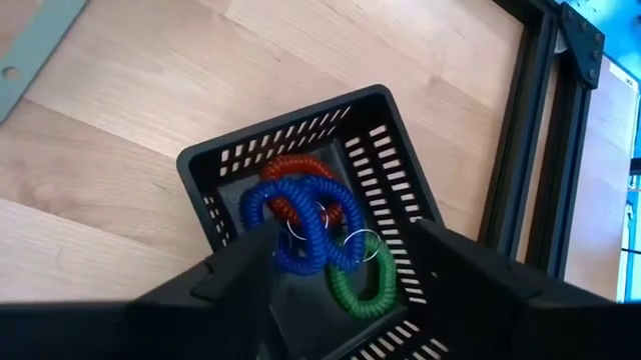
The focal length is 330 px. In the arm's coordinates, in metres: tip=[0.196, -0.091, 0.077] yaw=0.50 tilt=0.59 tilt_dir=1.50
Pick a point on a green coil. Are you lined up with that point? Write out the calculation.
Green coil: pixel (364, 309)
Where the gripper would land: (288, 227)
Error right in the picture: about 0.050 m
Error up in the picture: about -0.050 m
Picture right, in the arm's axes = (cos(yaw), sin(yaw)) = (cos(0.50), sin(0.50)) = (0.878, 0.479)
Picture up, in the arm's axes = (-sin(yaw), cos(yaw)) = (-0.479, 0.878)
Move = error right * picture right + error up * picture up = 0.050 * (0.878, 0.479) + (-0.050) * (-0.479, 0.878) = (0.068, -0.020) m
New position = tip + move = (0.196, -0.091) + (0.068, -0.020) = (0.264, -0.111) m
Length of the move = sqrt(0.068^2 + (-0.020)^2) = 0.071 m
Lined up (within 0.02 m)? 0.071 >= 0.02, so no
